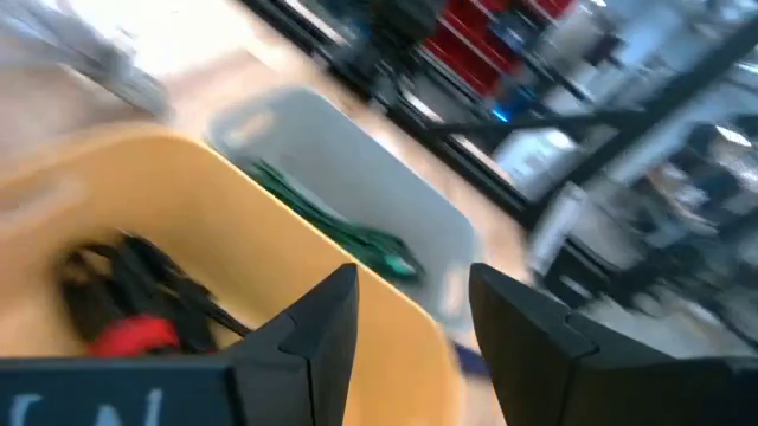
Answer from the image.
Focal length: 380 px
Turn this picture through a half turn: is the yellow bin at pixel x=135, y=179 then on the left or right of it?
right
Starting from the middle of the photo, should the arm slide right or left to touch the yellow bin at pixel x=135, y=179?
left
